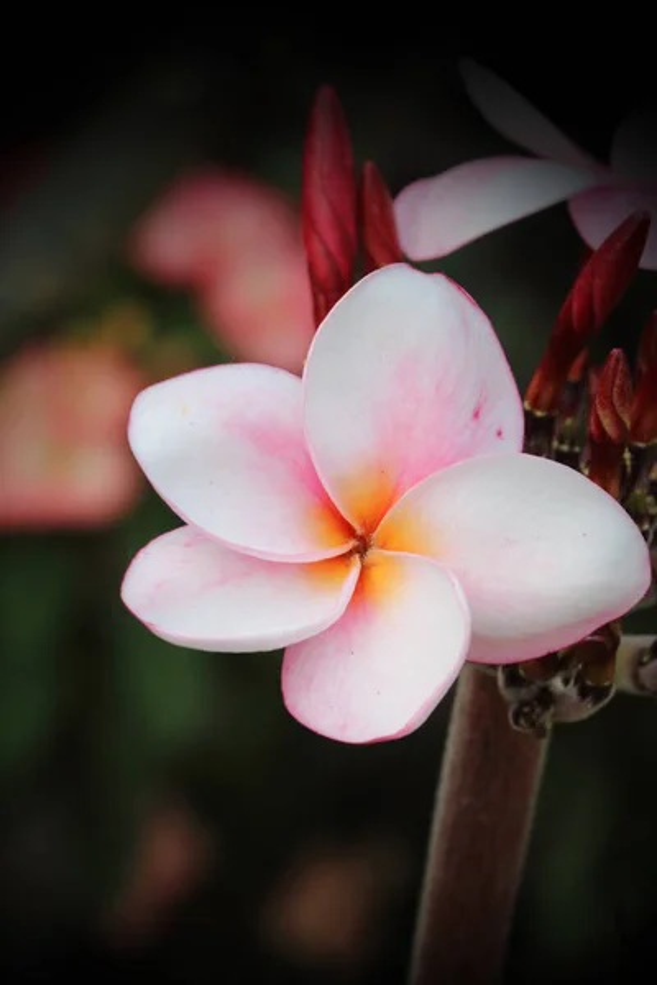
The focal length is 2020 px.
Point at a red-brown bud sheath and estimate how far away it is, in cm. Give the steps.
Pixel: (329, 202)
Endpoints: (322, 319), (327, 86)
Apparent size = √((327 − 322)² + (319 − 86)²) = 233 px
True size ≈ 3.5 cm
Depth = focal length × true size ÷ apparent size = 2020 × 3.5 ÷ 233 = 30.3 cm
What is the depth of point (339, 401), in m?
0.265
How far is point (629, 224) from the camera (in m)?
0.280
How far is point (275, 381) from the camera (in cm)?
27.3
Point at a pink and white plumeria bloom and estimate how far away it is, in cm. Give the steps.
Pixel: (373, 516)
Endpoints: (142, 467), (644, 555)
Apparent size = √((644 − 142)² + (555 − 467)²) = 510 px
True size ≈ 6.7 cm
Depth = focal length × true size ÷ apparent size = 2020 × 6.7 ÷ 510 = 26.5 cm
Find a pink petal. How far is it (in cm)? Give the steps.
Pixel: (524, 550)
Endpoints: (403, 501), (636, 600)
Apparent size = √((636 − 403)² + (600 − 501)²) = 253 px
True size ≈ 3.2 cm
Depth = focal length × true size ÷ apparent size = 2020 × 3.2 ÷ 253 = 25.5 cm
